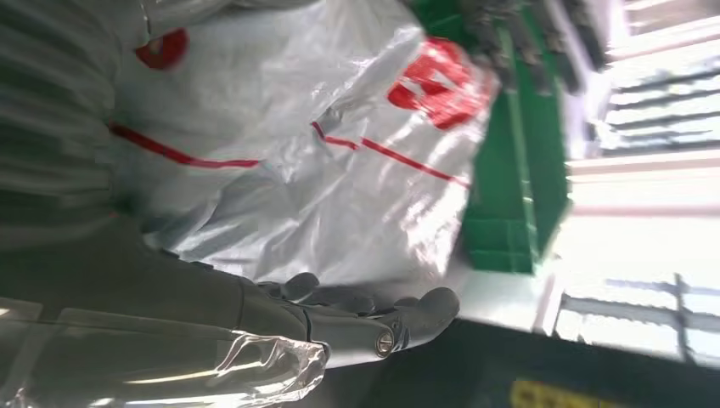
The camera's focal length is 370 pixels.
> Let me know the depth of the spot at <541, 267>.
0.462 m
